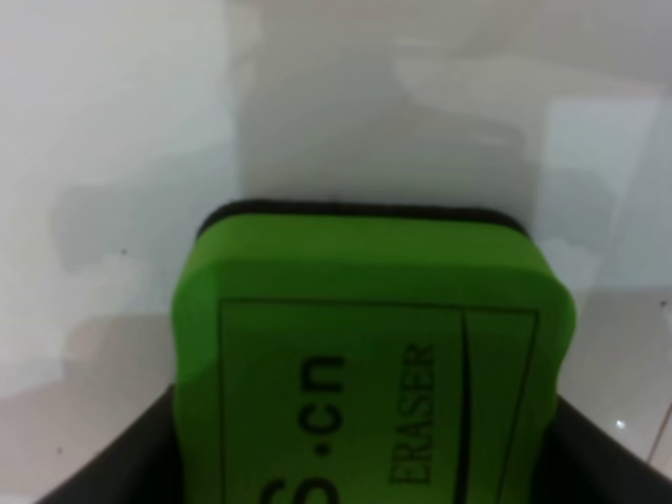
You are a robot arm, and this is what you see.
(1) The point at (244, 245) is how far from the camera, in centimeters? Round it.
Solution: Roughly 9 cm from the viewpoint.
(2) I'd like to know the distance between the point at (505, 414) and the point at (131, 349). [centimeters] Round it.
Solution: I'd say 7 cm.
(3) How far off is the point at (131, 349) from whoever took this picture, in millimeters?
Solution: It's 118 mm away.
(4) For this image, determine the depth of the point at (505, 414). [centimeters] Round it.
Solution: Roughly 9 cm.
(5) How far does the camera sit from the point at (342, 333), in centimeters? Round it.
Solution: 9 cm from the camera.
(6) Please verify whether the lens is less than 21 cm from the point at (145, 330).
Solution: yes
